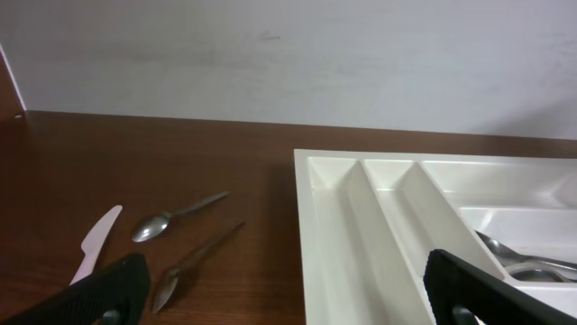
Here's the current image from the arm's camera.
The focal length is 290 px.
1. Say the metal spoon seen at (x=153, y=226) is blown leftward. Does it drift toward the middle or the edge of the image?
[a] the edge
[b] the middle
[a]
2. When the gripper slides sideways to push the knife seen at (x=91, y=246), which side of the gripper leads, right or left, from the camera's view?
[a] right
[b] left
[b]
